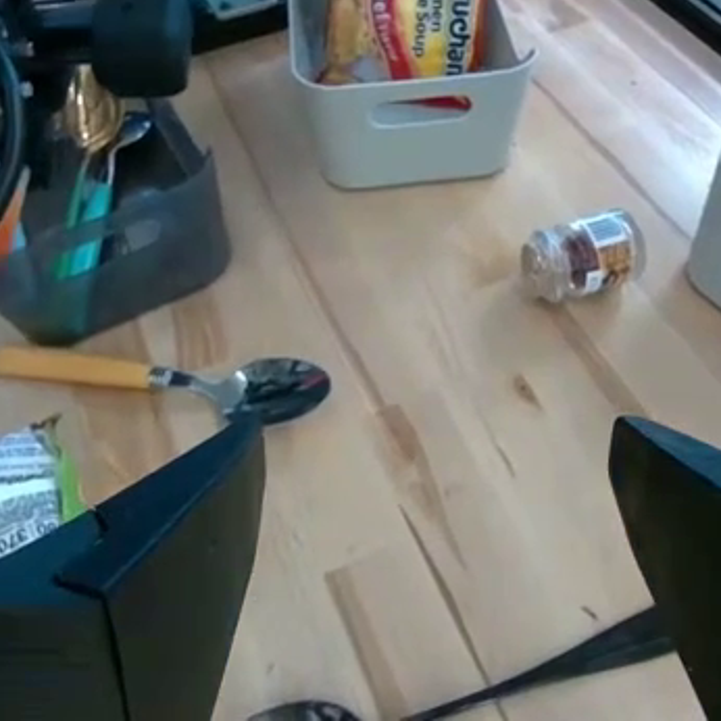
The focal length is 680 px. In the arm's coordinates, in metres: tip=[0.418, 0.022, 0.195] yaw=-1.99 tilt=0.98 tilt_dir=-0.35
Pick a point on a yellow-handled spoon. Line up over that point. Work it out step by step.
Yellow-handled spoon: pixel (173, 380)
Where the gripper would land: (464, 679)
Offset right in the picture ≈ -0.141 m
Offset up in the picture ≈ 0.139 m
Picture right, in the arm's axes = (cos(yaw), sin(yaw)) = (cos(-1.99), sin(-1.99)) = (-0.407, -0.913)
Picture up, in the arm's axes = (-sin(yaw), cos(yaw)) = (0.913, -0.407)
Move = offset right * picture right + offset up * picture up = -0.141 * (-0.407, -0.913) + 0.139 * (0.913, -0.407) = (0.184, 0.072) m
Goal = tip + move = (0.418, 0.022) + (0.184, 0.072) = (0.602, 0.094) m
Length of the move = sqrt(0.184^2 + 0.072^2) = 0.198 m
Lined up already (within 0.02 m)? 0.198 >= 0.02, so no
